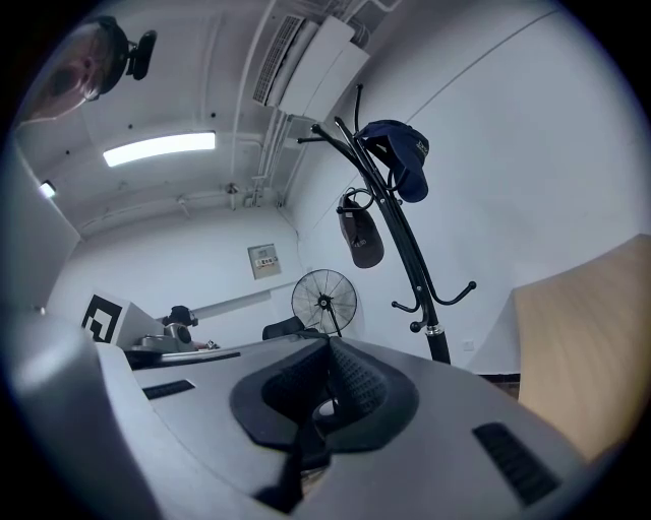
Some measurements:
Which is farther out, pixel (x=412, y=198) or the gray cap at pixel (x=360, y=232)?
Answer:
The gray cap at pixel (x=360, y=232).
From the camera, how far is pixel (x=294, y=150)? No need to be exact.
Answer:
2.0 metres.
Compare the depth of pixel (x=311, y=287) and pixel (x=459, y=280). Which is farther?
Answer:
Pixel (x=311, y=287).
What's the range from the camera to pixel (x=271, y=172)? No need to be exact.
Answer:
2.1 metres.
Pixel (x=386, y=256) — depth? No need to be exact.
Answer:
1.4 metres.
Please compute the straight-line distance between the gray cap at pixel (x=360, y=232) and pixel (x=386, y=256). No need to be exact.
Answer:
0.9 metres.
